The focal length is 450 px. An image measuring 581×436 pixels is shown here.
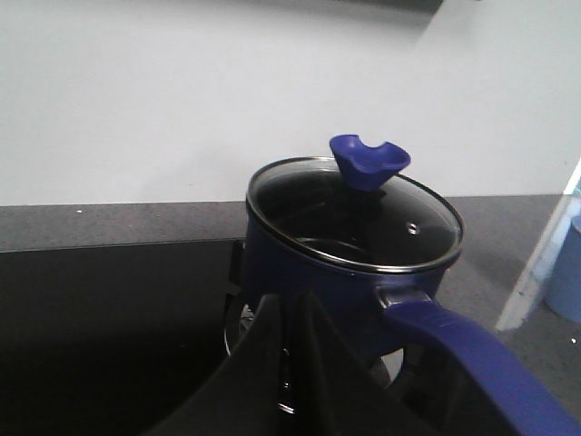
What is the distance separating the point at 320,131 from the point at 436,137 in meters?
0.194

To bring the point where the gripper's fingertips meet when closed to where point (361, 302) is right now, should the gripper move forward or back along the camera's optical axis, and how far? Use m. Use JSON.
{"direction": "forward", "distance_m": 0.173}

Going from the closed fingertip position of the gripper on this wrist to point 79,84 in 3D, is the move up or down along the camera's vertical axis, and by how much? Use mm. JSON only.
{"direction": "up", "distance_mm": 156}

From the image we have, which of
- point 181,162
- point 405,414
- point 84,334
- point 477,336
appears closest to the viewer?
point 405,414

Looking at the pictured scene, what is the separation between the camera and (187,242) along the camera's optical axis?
51.8 cm

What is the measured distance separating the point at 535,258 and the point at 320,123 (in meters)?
0.343

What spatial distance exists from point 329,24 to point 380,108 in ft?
0.466

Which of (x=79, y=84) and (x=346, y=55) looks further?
(x=346, y=55)

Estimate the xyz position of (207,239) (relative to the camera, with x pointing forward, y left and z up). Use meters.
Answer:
(0.529, 0.099, -0.046)

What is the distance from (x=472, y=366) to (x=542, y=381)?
27.1 centimetres

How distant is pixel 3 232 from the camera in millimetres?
485

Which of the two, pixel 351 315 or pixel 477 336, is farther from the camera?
pixel 351 315

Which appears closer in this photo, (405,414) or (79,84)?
(405,414)

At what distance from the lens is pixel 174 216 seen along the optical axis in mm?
563

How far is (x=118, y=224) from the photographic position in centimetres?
52.9

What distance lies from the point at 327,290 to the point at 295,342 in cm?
19.2

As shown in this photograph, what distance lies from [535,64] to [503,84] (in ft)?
0.183

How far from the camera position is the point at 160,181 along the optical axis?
57.2 centimetres

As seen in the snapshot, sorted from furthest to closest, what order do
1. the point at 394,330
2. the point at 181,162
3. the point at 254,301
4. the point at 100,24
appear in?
1. the point at 181,162
2. the point at 100,24
3. the point at 254,301
4. the point at 394,330

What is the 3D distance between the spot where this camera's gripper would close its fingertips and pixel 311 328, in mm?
25

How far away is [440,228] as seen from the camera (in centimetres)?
33.4

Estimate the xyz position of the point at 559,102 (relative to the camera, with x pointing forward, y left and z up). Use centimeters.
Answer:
(72.7, -43.2, 15.7)

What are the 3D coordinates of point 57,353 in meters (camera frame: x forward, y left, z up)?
(0.364, 0.188, -0.124)

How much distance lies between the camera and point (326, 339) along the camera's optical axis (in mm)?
89

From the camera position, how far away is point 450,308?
0.492 m

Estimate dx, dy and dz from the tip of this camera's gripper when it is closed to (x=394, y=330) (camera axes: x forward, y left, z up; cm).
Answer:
(15.4, -6.3, -4.5)

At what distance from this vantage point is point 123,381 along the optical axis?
1.151 feet
